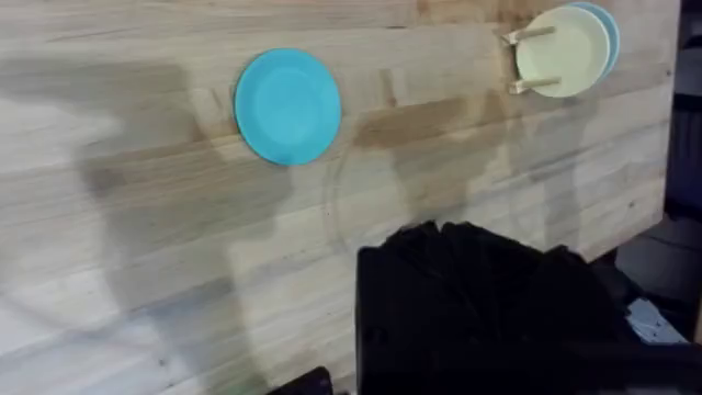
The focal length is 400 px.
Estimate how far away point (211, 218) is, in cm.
38.8
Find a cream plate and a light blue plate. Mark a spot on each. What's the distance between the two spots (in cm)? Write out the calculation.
Cream plate: pixel (566, 54), depth ≈ 52.2 cm
Light blue plate: pixel (286, 97), depth ≈ 40.5 cm
Gap in the image plane ≈ 35.8 cm
Depth gap = 52.2 − 40.5 = 11.7 cm
Distance = √(gap in the image plane² + depth gap²) = √(35.8² + 11.7²) = 37.7 cm
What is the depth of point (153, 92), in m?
0.346
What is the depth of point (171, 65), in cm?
35.1
